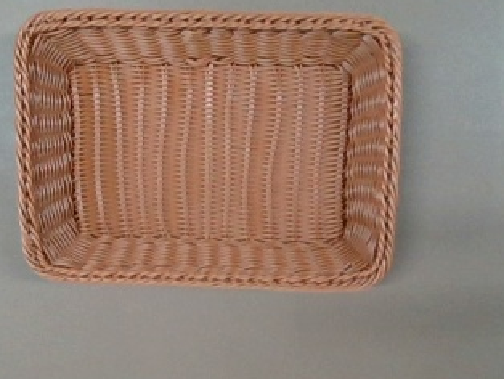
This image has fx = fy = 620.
Prompt: Looking at the picture, what's the actual width of the orange wicker tray @ (203,146)? A rough figure will do.
Response: About 9 inches

Prompt: Quick question, how long is the orange wicker tray @ (203,146)? A rough figure will do.
Response: About 14 inches

